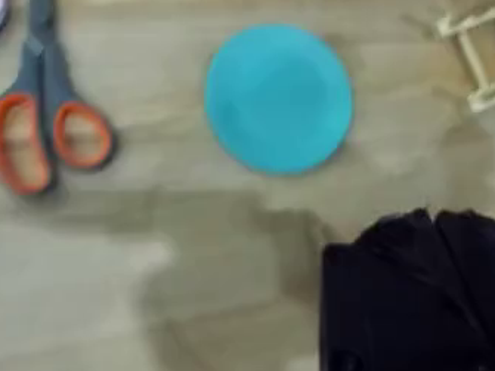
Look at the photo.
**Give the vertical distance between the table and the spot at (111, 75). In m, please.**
0.000

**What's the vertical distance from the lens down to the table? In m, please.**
0.395

